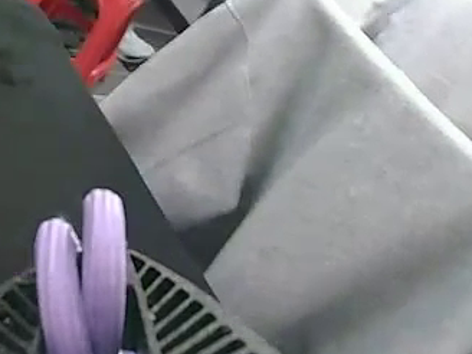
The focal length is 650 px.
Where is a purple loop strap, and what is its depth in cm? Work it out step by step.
Location: (82, 311)
Endpoints: (39, 307), (124, 307)
Span in pixels = 124 − 39 = 85 px
Real span ≈ 1.4 cm
Distance from the camera = focal length × real span / span in pixels = 650 × 1.4 / 85 = 10.7 cm
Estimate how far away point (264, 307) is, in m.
0.768
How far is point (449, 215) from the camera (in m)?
0.644
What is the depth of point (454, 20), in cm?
86.2
